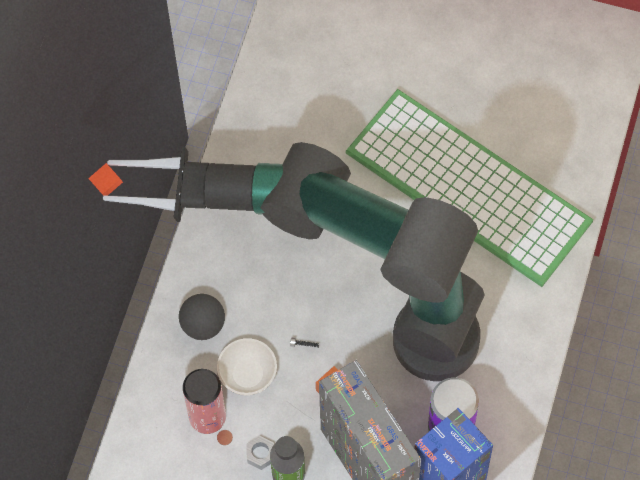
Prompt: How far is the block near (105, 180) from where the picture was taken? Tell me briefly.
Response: About 3.11 m.

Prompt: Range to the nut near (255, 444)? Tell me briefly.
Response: The nut near (255, 444) sits about 3.03 m away.

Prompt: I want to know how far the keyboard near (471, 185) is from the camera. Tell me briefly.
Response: The depth is 3.19 m.

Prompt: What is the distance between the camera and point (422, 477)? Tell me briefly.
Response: Estimated at 2.93 m.

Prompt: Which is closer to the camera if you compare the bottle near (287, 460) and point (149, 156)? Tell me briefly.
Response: Looks like the bottle near (287, 460).

